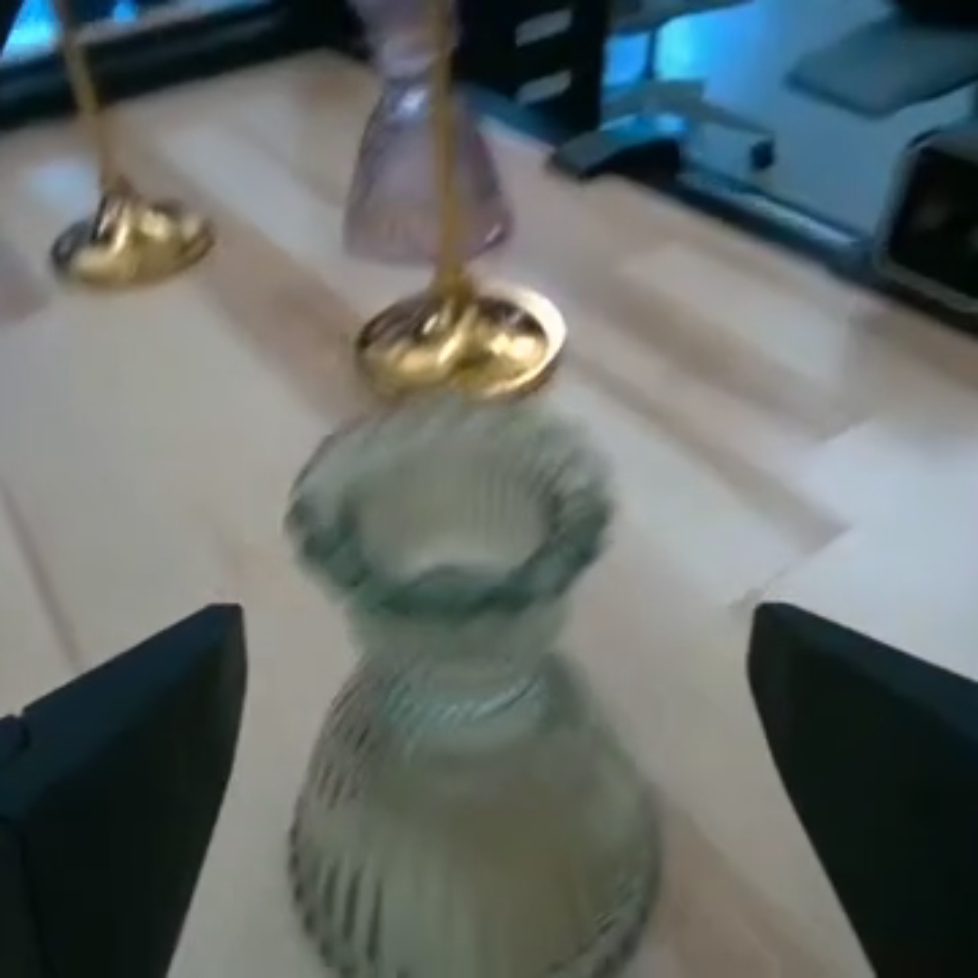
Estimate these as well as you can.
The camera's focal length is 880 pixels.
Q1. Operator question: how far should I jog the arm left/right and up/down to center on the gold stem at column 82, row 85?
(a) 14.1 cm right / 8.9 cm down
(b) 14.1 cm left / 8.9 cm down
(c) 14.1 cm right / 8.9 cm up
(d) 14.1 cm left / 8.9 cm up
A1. d

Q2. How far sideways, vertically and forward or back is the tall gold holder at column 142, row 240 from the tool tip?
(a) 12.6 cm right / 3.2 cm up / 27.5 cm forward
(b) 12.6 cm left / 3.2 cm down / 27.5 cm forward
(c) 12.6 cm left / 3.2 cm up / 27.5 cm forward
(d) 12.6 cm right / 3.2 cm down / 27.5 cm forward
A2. c

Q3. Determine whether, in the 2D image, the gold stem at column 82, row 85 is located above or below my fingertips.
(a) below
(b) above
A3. b

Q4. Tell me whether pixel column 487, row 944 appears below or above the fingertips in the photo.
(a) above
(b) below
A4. b

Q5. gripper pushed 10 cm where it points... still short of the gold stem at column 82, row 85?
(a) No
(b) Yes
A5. b

